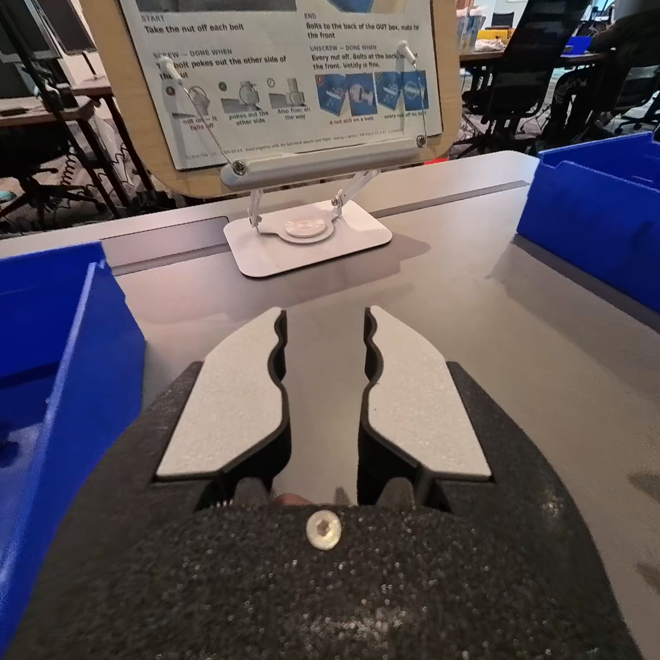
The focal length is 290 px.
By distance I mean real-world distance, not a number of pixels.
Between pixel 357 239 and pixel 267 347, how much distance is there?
13.69 inches

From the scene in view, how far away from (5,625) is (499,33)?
3584 mm

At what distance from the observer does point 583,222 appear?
1.104 feet

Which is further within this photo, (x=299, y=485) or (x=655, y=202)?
(x=655, y=202)

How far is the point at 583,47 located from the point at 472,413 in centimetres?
389.0

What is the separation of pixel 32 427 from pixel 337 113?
1.258ft

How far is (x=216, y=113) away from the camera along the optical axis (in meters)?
0.248

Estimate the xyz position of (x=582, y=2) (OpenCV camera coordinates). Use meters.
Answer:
(1.639, -2.124, 1.875)

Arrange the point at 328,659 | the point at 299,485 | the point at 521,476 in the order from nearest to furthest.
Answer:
the point at 328,659
the point at 521,476
the point at 299,485

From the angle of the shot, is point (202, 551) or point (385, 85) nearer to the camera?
point (202, 551)

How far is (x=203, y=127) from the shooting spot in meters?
0.248

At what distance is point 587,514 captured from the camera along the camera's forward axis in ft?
0.599

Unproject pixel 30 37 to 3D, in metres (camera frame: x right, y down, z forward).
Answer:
(-1.104, -1.077, 1.049)

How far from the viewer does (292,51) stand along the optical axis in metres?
0.256

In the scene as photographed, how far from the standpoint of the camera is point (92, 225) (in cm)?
47.0

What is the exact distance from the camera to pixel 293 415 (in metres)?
0.233

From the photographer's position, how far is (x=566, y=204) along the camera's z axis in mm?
346

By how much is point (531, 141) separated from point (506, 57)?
919 mm

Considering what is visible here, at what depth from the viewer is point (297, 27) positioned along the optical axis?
0.253m

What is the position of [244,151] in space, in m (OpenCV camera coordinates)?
(-0.079, -0.163, 0.262)

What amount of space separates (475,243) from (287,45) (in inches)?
12.46

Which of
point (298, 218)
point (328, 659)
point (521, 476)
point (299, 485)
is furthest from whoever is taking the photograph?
point (298, 218)

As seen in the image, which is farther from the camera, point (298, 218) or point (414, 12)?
point (298, 218)
